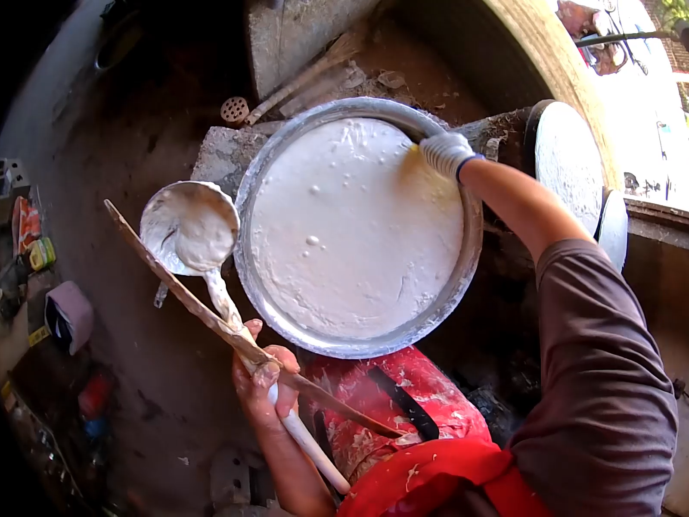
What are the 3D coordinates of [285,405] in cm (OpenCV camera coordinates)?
(-6.4, 14.7, 23.3)

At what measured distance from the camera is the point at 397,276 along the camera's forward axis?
1.828 feet

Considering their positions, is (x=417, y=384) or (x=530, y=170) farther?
(x=417, y=384)

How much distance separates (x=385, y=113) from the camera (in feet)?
1.48

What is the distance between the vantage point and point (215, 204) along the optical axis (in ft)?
0.68

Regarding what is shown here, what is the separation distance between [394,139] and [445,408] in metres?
0.53

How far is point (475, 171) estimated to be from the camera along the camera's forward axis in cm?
32.6

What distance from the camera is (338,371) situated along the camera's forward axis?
62.3cm

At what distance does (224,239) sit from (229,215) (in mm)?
24

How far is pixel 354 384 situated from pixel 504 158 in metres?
0.61

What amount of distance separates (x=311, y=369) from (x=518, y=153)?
730mm

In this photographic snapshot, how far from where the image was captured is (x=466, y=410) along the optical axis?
1.319 feet

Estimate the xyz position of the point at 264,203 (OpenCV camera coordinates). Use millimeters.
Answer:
(-147, -100, 460)

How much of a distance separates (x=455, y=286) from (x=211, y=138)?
739 mm

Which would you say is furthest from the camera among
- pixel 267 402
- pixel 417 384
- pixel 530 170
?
pixel 417 384

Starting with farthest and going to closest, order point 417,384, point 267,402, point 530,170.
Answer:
point 417,384, point 530,170, point 267,402

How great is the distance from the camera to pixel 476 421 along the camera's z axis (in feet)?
1.25

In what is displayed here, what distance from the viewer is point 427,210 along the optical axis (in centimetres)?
54.0

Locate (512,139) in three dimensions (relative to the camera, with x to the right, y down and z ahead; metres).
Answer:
(0.350, -0.262, 0.439)

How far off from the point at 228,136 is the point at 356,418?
2.280 ft

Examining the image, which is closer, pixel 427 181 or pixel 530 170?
pixel 530 170

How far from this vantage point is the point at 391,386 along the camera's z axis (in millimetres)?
475
